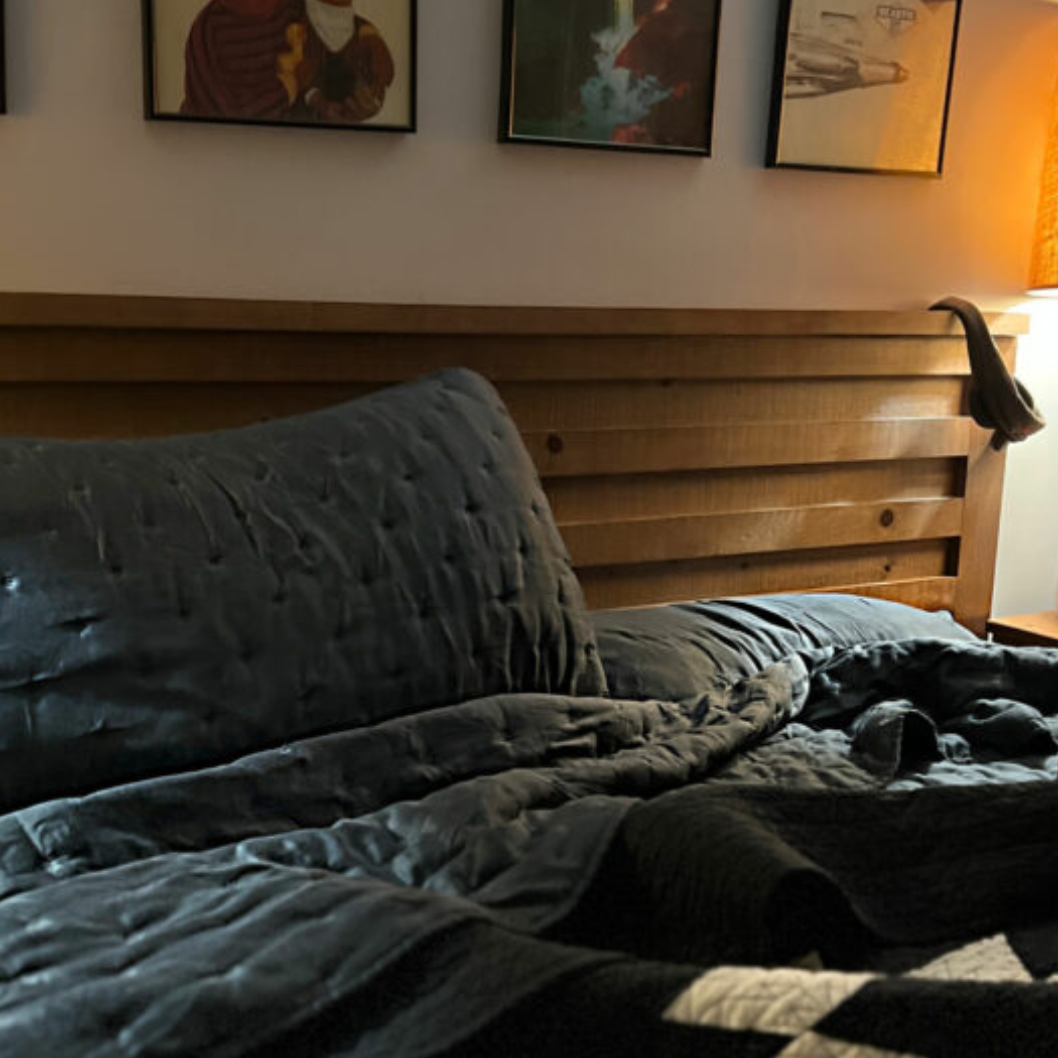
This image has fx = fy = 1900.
1. how far away is the dark horn-shaped object from the camera in this shot
(Unit: m) Roughly is fine.
2.4
2. Who is nearer to the camera, the spot at pixel x=520, y=53 or the spot at pixel x=970, y=260?
spot at pixel x=520, y=53
3. how far the dark horn-shaped object at x=992, y=381 from the spot at pixel x=970, y=260
(Unit: m) Roughly is fine.
0.2
